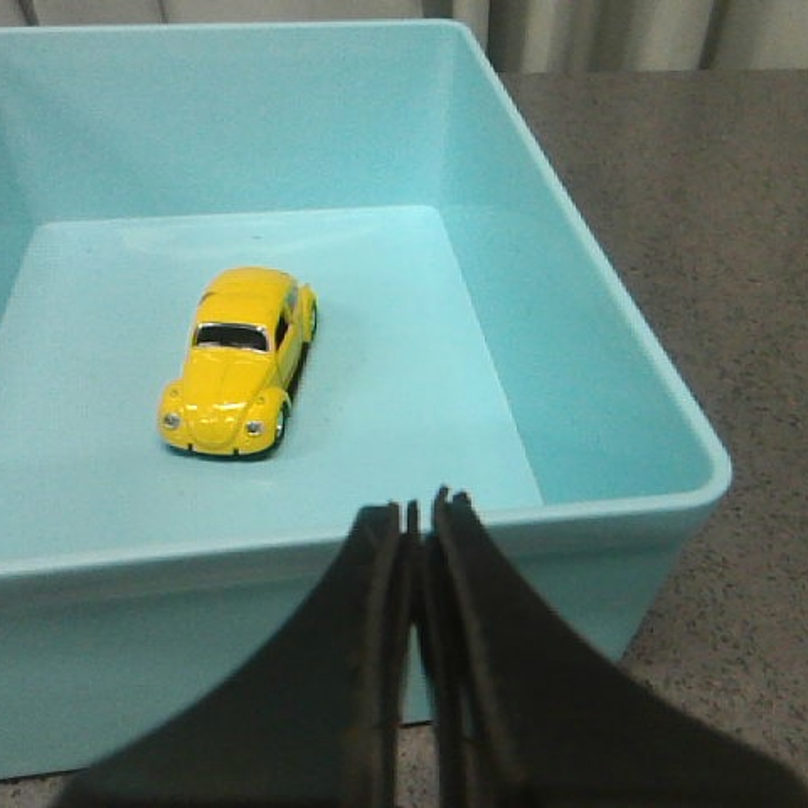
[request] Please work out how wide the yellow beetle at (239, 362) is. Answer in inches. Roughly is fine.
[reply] 2
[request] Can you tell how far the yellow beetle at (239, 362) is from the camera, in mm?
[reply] 320
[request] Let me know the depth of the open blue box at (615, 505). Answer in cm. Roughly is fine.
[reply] 18
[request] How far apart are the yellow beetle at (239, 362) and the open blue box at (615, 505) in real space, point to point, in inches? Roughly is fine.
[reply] 7
